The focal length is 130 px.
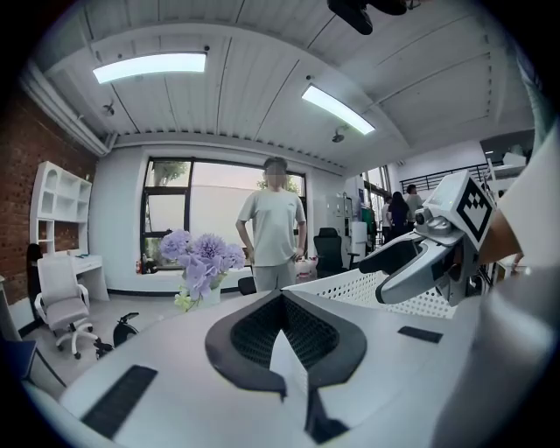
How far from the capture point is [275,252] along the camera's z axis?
1.07m

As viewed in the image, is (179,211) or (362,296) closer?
(362,296)

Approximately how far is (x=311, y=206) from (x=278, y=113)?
2063 mm

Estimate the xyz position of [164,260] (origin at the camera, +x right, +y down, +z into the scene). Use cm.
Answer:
(-218.3, 64.6, 201.8)

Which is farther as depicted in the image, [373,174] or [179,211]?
[373,174]

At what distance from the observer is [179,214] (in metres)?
2.16

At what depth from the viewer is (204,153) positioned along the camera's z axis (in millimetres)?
2142

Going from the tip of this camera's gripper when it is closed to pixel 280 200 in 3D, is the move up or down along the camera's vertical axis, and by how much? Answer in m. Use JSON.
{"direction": "up", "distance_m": 0.270}

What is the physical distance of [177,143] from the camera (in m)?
1.83

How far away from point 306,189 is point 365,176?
2816mm

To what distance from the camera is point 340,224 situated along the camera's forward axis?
283.2 cm

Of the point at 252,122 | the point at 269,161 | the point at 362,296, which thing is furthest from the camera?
the point at 252,122

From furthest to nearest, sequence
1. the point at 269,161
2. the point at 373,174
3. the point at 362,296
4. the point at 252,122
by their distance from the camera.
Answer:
the point at 373,174
the point at 252,122
the point at 269,161
the point at 362,296

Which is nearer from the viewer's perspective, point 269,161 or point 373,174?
point 269,161

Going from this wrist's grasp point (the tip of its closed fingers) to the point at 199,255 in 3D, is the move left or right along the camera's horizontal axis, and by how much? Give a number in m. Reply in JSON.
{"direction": "left", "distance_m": 0.137}

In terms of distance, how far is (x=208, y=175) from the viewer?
2396 millimetres

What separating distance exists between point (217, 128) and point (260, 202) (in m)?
1.97

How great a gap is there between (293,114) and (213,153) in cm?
160.0

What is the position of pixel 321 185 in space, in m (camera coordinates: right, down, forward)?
(1.071, -1.058, 3.203)

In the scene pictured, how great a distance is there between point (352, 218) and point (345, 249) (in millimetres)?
796

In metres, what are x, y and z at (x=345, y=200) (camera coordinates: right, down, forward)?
(1.554, -0.610, 2.916)

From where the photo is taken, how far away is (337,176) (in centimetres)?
346.8

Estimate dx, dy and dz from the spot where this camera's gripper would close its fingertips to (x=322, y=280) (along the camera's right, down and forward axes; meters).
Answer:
(0.081, 0.059, 0.147)

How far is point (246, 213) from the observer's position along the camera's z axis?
3.620 ft

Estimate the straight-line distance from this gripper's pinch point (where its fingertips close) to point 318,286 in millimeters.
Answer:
171

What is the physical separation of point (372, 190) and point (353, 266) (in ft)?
10.47

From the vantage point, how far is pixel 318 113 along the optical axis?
1641 mm
